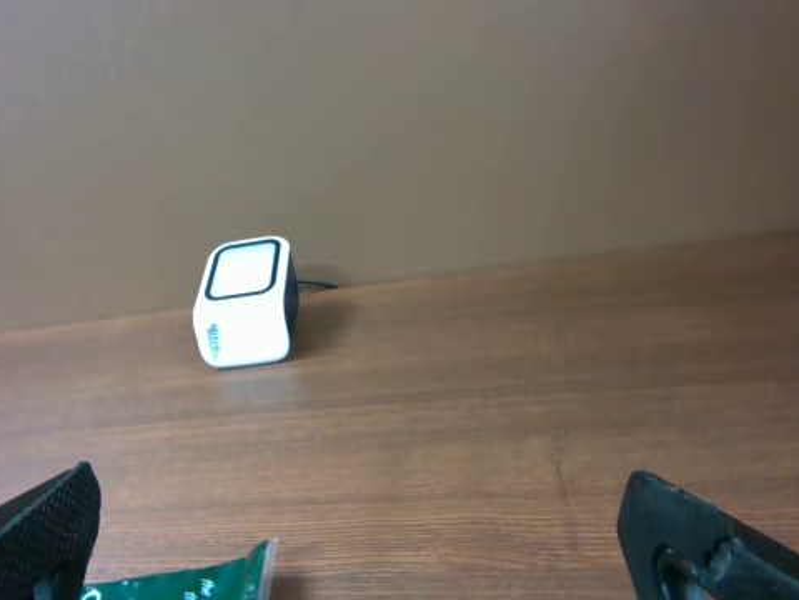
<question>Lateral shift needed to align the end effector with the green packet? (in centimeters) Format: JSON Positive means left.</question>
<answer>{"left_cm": 6.5}</answer>
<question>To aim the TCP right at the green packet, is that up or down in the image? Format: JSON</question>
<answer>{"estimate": "down"}</answer>
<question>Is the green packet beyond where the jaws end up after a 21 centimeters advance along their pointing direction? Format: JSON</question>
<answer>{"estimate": false}</answer>
